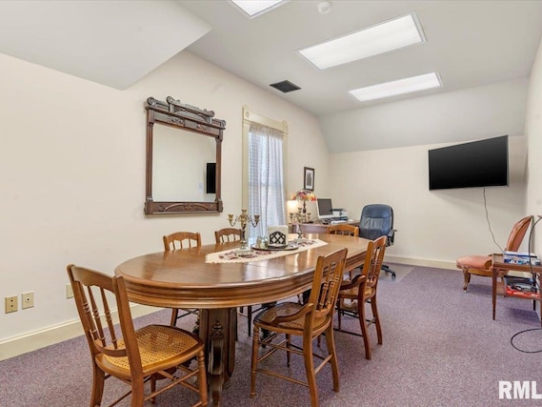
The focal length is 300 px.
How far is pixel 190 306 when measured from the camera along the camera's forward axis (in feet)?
4.34

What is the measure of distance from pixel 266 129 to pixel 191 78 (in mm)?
1379

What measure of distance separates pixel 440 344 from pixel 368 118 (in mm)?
3993

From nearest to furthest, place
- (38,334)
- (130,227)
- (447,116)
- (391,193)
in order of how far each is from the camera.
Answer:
(38,334) < (130,227) < (447,116) < (391,193)

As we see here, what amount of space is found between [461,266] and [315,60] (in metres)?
3.09

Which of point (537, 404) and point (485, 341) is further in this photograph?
point (485, 341)

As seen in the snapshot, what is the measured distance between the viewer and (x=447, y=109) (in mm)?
4687

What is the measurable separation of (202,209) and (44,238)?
152cm

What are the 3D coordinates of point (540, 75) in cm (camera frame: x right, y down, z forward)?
(277, -131, 313)

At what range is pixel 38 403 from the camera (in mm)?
1686

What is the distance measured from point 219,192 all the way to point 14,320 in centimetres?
220

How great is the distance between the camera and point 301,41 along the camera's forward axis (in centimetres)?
313

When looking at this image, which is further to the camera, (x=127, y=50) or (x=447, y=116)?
(x=447, y=116)

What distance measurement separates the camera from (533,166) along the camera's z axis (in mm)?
3535

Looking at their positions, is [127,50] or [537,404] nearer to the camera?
[537,404]

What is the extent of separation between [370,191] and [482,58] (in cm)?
286

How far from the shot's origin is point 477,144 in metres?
4.40

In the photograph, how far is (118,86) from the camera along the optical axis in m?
2.76

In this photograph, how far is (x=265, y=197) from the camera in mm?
4469

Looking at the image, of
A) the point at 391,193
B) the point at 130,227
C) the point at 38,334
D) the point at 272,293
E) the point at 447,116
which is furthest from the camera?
the point at 391,193

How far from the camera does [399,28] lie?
9.55ft

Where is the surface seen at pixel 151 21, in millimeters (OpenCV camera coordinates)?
(-972, -1484, 2488)

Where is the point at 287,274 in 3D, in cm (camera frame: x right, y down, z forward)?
(8, 36, 156)
